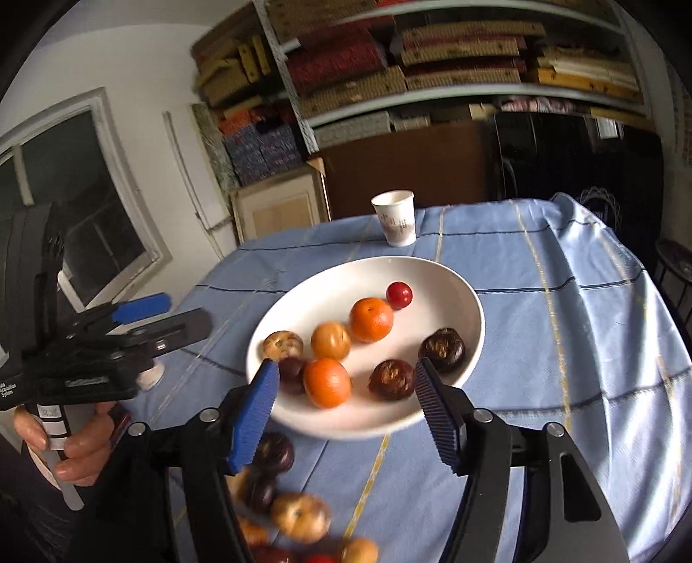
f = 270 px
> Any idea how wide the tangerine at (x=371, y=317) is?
4.4 centimeters
